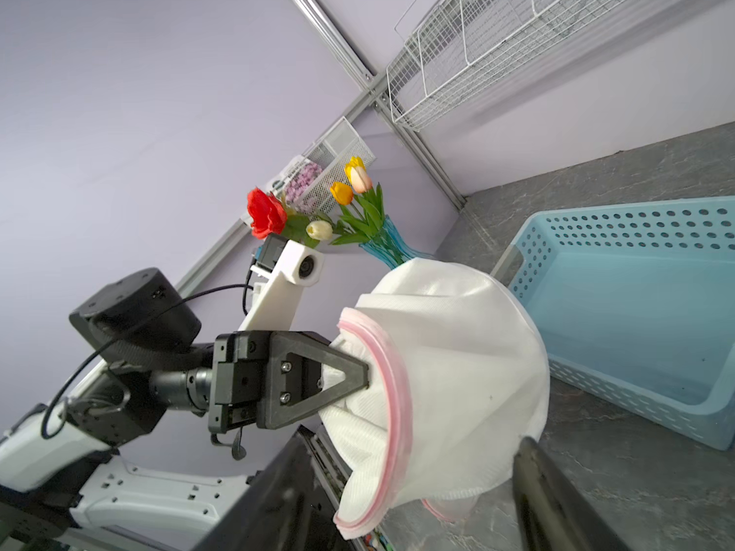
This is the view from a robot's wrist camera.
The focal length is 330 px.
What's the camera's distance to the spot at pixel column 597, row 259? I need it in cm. Approximately 44.3 cm.
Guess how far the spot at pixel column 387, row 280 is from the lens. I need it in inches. Approximately 9.1 in.
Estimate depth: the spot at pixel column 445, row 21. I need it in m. Approximately 0.596 m.
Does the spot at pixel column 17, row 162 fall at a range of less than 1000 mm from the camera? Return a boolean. True
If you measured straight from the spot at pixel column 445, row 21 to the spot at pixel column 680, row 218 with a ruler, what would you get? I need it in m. Approximately 0.513 m.
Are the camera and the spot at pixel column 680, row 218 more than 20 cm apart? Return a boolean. True
